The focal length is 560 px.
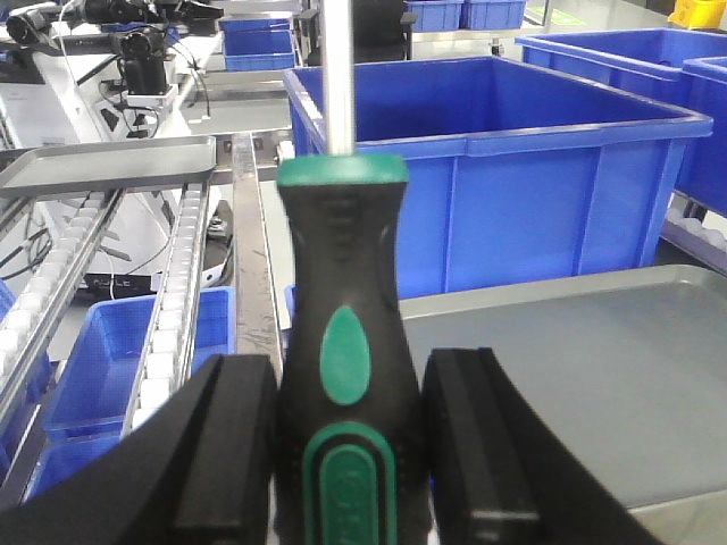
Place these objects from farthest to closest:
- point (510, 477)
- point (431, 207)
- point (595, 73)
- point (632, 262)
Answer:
point (595, 73) > point (632, 262) > point (431, 207) > point (510, 477)

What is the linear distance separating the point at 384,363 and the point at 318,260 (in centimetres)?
2.2

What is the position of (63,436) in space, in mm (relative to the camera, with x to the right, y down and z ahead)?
(-485, 313, 942)

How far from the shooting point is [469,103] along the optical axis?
36.41 inches

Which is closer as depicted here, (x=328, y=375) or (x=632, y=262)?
(x=328, y=375)

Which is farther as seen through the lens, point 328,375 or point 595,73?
point 595,73

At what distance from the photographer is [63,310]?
627mm

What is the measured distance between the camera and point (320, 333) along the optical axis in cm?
10.1

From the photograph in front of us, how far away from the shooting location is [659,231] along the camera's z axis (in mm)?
561

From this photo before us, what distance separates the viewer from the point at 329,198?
0.321 ft

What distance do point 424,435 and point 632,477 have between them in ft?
1.048

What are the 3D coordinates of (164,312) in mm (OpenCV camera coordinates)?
(-187, 63, 556)

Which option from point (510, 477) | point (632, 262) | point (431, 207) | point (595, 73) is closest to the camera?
point (510, 477)

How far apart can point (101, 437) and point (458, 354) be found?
39.87 inches

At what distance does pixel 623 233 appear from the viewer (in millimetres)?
549

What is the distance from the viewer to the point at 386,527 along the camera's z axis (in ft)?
0.321

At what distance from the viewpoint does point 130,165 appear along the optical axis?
95.5 centimetres

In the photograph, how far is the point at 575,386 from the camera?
1.412 ft

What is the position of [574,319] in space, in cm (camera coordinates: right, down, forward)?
(20.1, 6.4, 51.0)

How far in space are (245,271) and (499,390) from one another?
49.7 cm

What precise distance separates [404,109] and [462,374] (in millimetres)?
846

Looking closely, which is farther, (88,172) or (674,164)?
(88,172)

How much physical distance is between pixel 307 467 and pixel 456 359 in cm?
3.4
